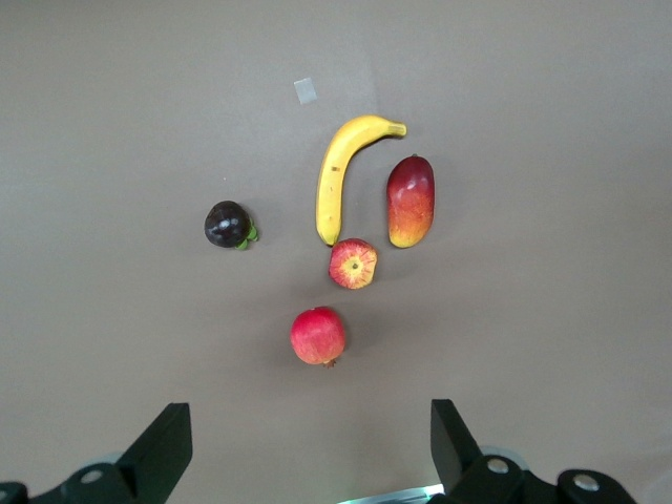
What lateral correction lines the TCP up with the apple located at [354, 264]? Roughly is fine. Around 3 centimetres right.
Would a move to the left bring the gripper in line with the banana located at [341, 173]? no
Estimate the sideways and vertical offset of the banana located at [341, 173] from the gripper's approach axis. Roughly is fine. Move 1 centimetre right and 14 centimetres up.
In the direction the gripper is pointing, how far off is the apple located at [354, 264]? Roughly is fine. 37 centimetres in the pointing direction.
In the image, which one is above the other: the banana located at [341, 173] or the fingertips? The banana located at [341, 173] appears above the fingertips in the image.
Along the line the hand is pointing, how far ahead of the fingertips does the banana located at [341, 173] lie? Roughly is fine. About 39 centimetres.
